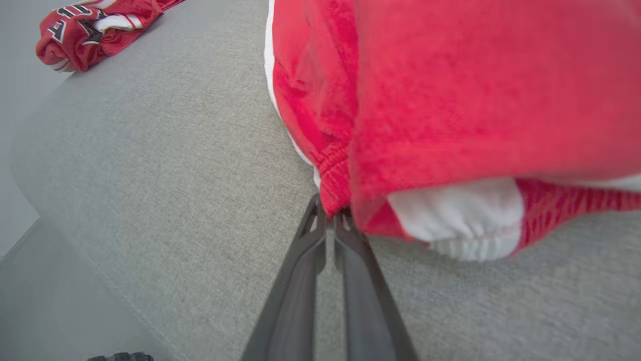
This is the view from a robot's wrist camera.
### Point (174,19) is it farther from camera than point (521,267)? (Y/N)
Y

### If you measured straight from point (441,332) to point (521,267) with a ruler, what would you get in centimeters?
4.2 centimetres

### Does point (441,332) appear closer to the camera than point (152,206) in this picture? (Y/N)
Y

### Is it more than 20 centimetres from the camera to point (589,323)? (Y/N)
N

